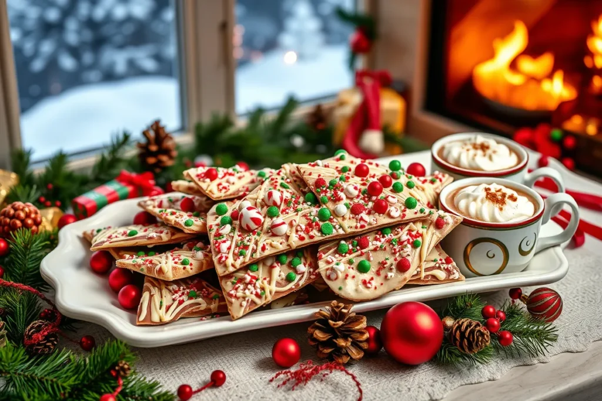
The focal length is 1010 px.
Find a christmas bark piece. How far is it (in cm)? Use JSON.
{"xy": [381, 256], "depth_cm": 83.2}
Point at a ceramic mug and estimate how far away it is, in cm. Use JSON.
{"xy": [502, 237], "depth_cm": 84.9}
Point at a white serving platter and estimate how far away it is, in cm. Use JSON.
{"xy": [120, 321], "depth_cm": 79.8}
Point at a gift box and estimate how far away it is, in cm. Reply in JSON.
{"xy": [116, 193], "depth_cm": 103.6}
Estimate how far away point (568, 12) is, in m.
1.357
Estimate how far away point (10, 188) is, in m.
1.033
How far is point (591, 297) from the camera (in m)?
0.903
